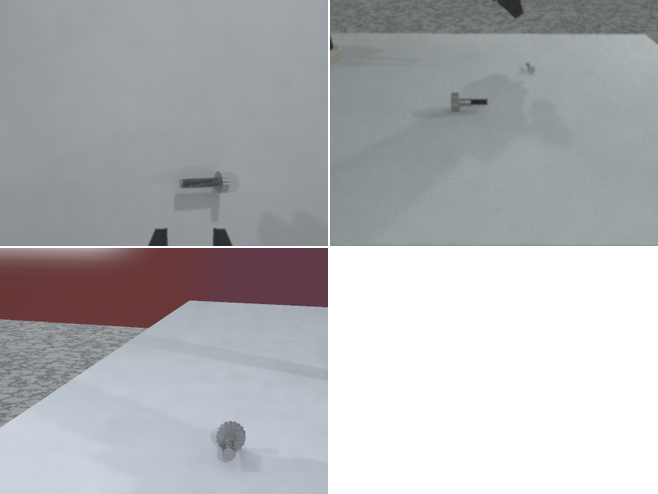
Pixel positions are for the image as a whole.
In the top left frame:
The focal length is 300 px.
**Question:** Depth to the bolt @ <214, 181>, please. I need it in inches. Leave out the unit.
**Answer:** 7.7

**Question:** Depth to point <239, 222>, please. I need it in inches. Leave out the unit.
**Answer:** 8.1

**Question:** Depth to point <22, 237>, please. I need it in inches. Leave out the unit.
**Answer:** 6.8

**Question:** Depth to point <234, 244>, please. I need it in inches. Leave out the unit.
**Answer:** 8.0

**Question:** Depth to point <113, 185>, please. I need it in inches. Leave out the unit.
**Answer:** 7.4

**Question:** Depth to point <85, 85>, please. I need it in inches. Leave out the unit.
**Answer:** 7.5

